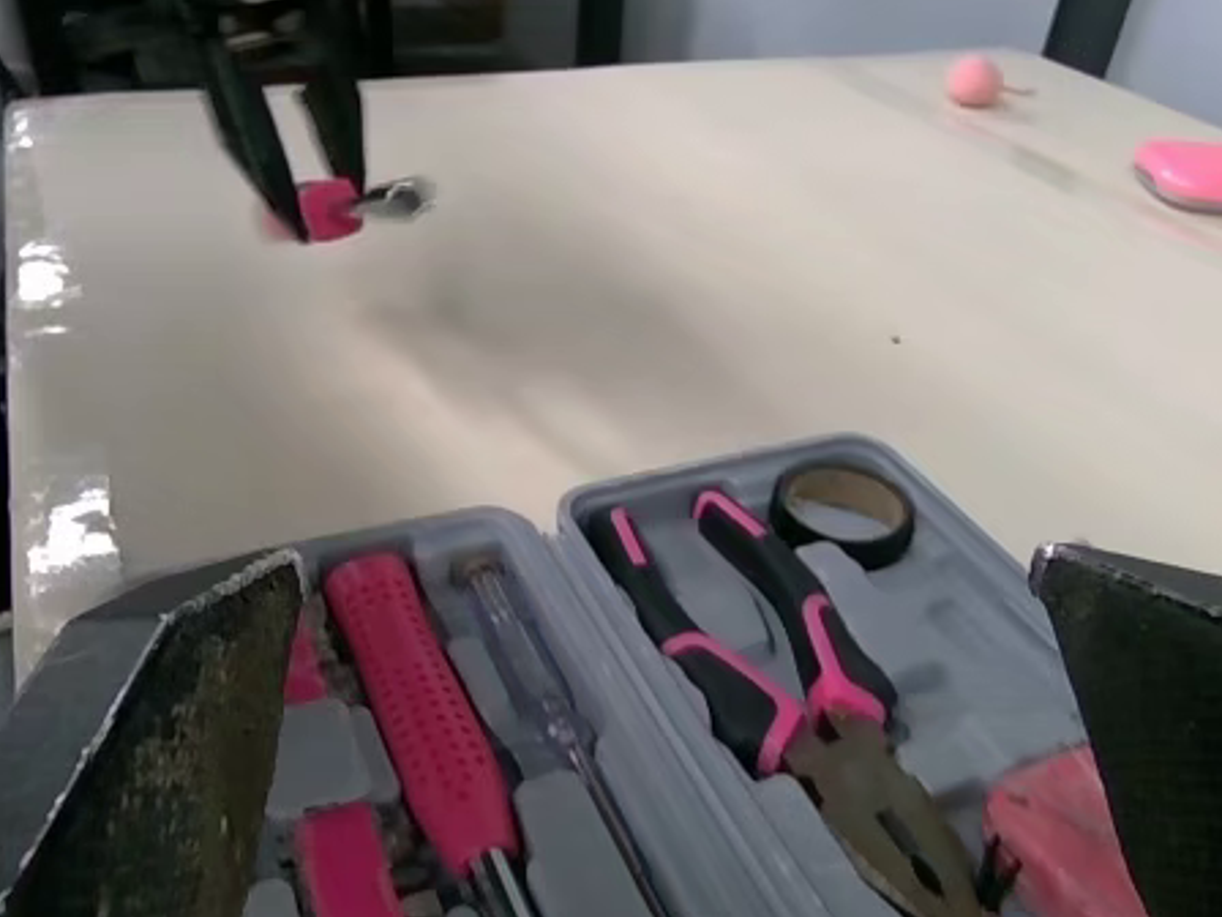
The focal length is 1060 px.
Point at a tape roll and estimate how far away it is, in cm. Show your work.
Location: (819, 498)
Edges: (775, 489), (912, 534)
Span in pixels = √((912 - 775)² + (534 - 489)²) = 144 px
Actual span ≈ 4.3 cm
Depth = focal length · actual span / span in pixels = 1060 · 4.3 / 144 = 31.7 cm
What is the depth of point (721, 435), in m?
0.38
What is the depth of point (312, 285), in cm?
45.9
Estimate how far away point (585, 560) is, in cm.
29.6
